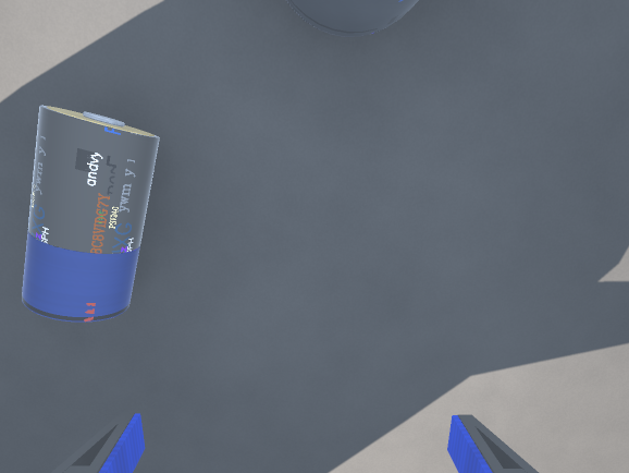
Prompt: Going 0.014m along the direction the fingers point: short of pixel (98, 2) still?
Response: yes

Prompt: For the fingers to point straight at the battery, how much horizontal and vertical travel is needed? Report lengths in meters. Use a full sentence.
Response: To line the gripper up with the battery, it should move 0.060m left and 0.076m up.

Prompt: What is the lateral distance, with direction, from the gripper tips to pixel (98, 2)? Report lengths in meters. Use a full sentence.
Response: The left/right gap between the gripper fingers and pixel (98, 2) measures 0.064m left.

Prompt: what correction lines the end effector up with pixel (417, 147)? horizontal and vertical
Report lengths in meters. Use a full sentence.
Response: The planar move that aligns the end effector with pixel (417, 147) is 0.044m right and 0.095m up.

